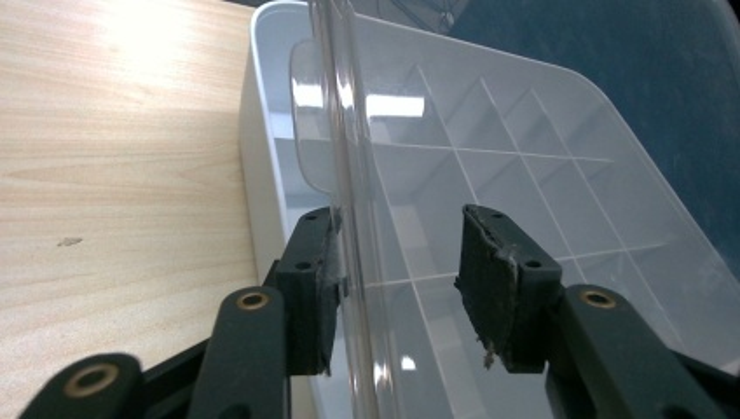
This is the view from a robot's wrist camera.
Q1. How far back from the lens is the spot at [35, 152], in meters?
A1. 0.185m

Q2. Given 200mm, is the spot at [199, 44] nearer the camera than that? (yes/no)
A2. no

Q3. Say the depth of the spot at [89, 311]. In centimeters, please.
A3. 16.4cm

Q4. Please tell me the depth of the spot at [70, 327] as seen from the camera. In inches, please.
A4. 6.3in

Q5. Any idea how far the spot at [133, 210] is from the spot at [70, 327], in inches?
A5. 2.4in

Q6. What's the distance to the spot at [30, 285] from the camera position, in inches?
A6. 6.3in

